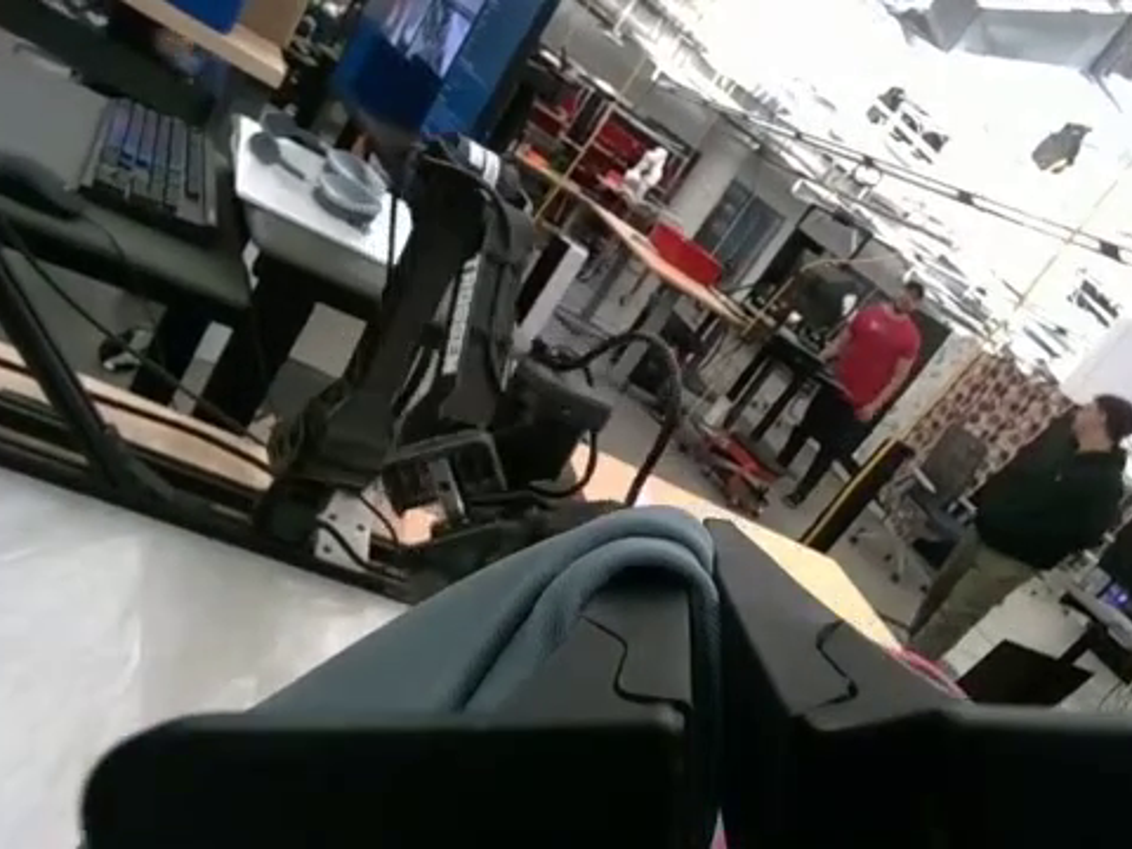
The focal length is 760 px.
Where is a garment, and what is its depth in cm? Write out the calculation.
Pixel: (883, 343)
Opposite edges: (840, 382), (905, 317)
Span in pixels = √((905 - 840)² + (382 - 317)²) = 92 px
Actual span ≈ 52.2 cm
Depth = focal length · actual span / span in pixels = 760 · 52.2 / 92 = 431.2 cm
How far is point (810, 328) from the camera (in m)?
4.501
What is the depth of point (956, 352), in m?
4.344
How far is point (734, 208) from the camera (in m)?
5.061
